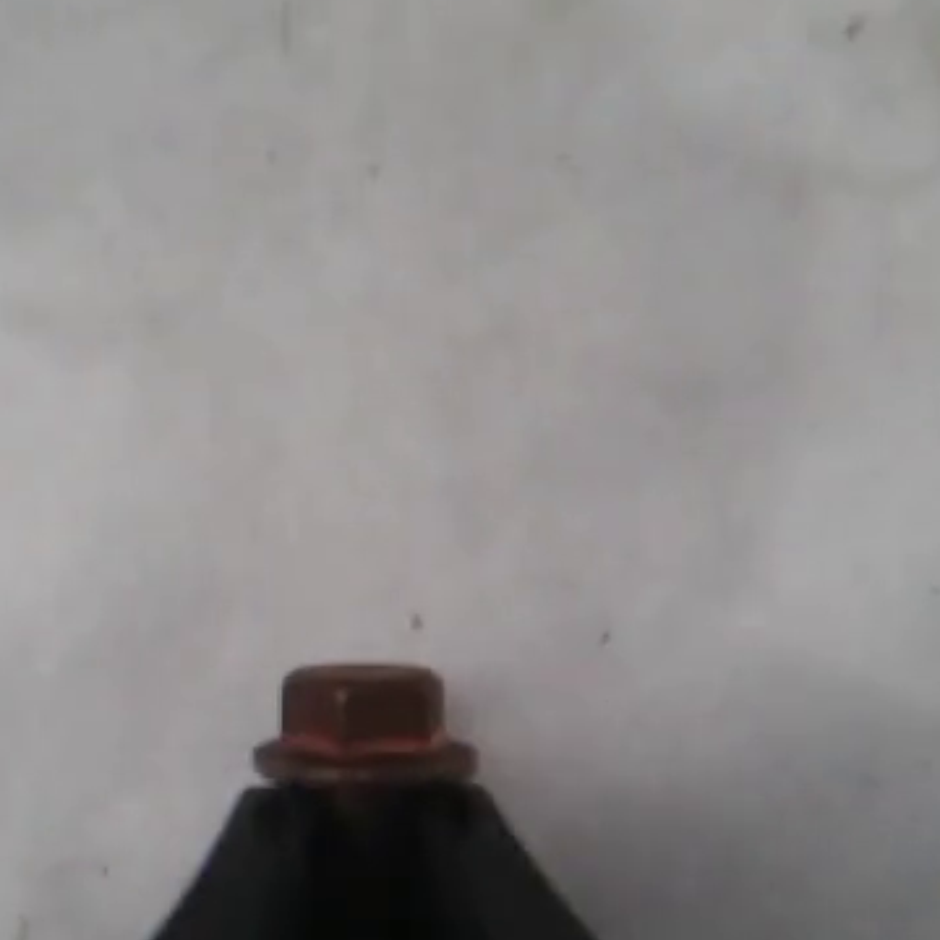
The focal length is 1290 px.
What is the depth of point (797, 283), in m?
0.180
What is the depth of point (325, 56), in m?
0.184
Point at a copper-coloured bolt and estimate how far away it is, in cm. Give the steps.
Position in the image: (361, 721)
Edges: (365, 664), (365, 782)
Size in the image = 782 − 664 = 118 px
Actual size ≈ 1.1 cm
Depth = focal length × actual size / size in the image = 1290 × 1.1 / 118 = 12.0 cm
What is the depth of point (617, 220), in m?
0.181
